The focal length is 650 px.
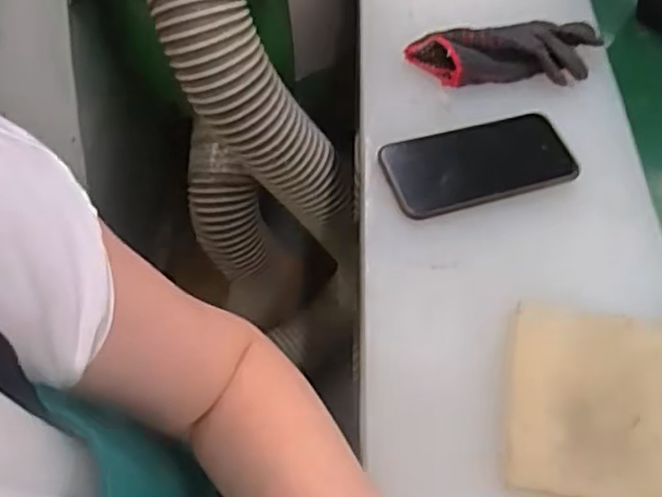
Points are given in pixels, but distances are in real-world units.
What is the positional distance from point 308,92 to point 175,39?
1.070 ft

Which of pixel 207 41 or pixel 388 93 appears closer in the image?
pixel 388 93

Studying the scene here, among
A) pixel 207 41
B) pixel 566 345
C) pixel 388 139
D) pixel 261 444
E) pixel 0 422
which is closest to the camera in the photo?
pixel 0 422

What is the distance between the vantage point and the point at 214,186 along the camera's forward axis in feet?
3.31

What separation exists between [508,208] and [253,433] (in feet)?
0.93

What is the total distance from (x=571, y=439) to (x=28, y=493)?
313 millimetres

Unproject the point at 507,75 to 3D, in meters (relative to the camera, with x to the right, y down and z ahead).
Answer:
(0.163, -0.160, 0.594)

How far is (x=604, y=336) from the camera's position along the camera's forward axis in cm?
45.5

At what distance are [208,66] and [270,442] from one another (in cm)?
52.3

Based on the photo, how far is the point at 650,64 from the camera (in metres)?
0.72

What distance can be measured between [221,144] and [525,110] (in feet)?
1.80

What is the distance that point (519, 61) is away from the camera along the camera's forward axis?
0.59 m

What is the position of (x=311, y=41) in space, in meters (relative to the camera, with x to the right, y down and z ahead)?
(-0.028, -0.297, 0.941)

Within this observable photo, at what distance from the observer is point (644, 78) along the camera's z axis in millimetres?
724

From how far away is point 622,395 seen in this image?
0.43m

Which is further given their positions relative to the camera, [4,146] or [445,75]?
[445,75]

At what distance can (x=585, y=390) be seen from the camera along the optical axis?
0.43 metres

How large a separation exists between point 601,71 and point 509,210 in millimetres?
205

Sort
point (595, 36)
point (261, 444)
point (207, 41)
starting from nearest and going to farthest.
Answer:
point (261, 444)
point (595, 36)
point (207, 41)

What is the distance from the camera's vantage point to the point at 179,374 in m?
0.36

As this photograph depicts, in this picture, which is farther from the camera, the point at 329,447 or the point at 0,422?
the point at 329,447

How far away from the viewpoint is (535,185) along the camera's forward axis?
0.53 metres

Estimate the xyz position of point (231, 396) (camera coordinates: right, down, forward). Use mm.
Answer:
(-54, 81, 363)
